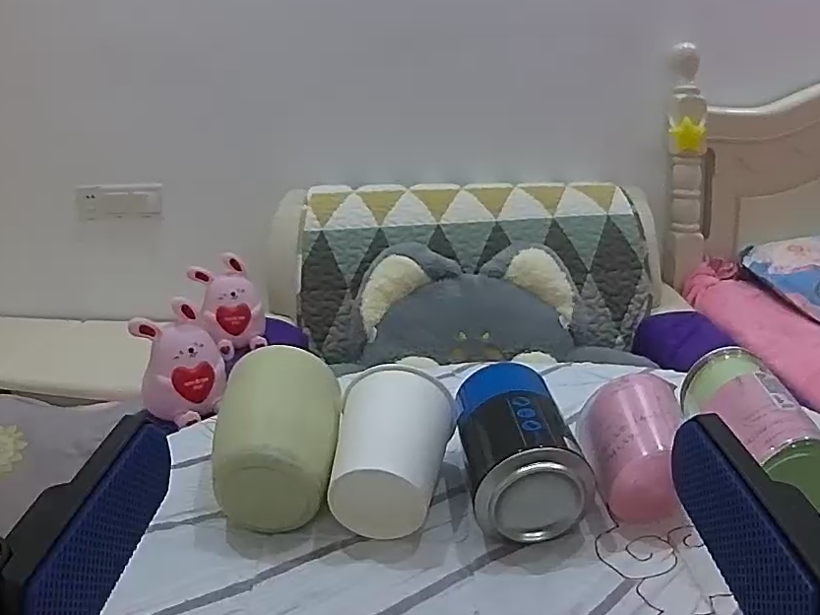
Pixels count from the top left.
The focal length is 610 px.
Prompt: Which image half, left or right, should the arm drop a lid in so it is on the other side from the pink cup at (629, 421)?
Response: Left

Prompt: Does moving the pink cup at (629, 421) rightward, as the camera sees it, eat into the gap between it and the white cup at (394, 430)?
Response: No

